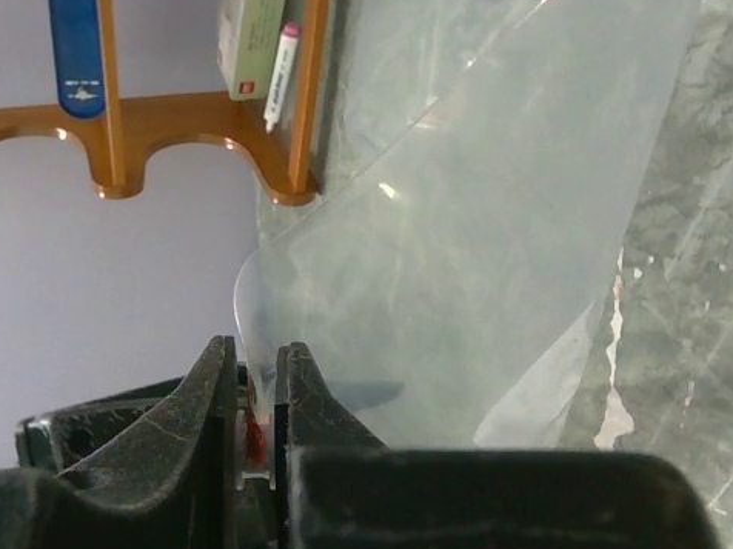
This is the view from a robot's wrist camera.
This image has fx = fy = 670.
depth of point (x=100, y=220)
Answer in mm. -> Estimated at 674 millimeters.
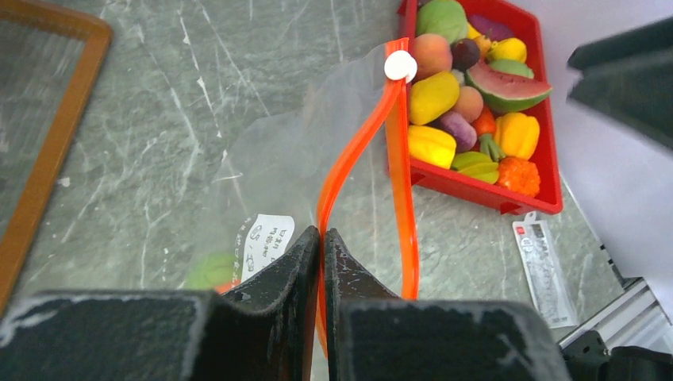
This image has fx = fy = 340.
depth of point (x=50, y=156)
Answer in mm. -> Estimated at 363 millimeters.
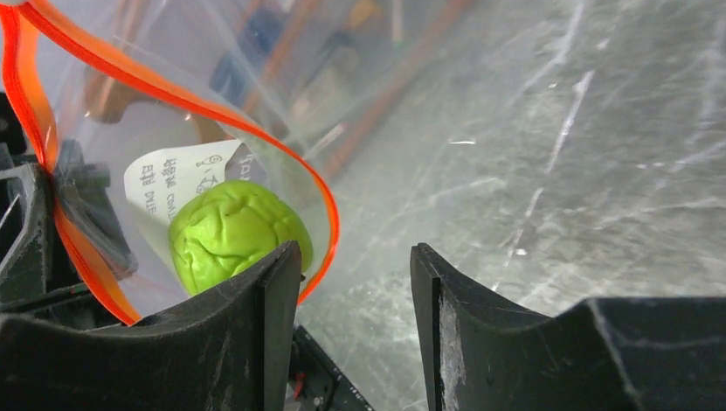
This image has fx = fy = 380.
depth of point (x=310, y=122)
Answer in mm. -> Estimated at 564 millimeters.
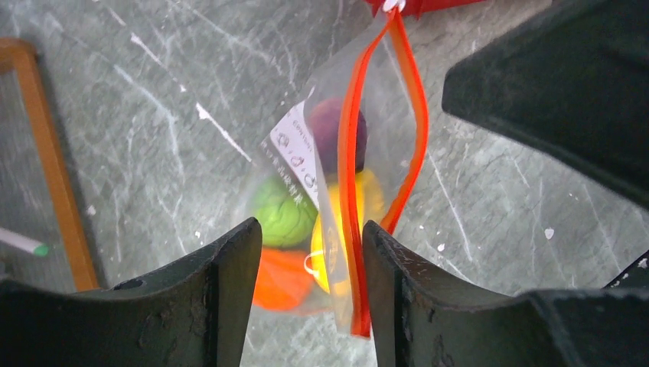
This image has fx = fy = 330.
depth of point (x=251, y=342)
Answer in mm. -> Estimated at 363 millimeters.
